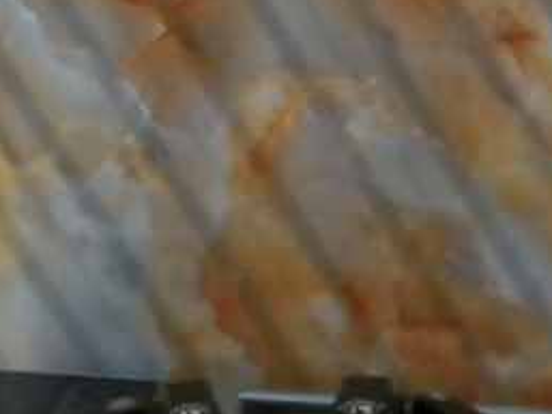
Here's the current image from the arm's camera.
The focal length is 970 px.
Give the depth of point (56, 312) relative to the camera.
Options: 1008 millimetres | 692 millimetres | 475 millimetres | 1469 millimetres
475 millimetres
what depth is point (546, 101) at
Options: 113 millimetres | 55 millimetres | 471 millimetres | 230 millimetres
471 millimetres
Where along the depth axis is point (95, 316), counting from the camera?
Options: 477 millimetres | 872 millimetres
477 millimetres
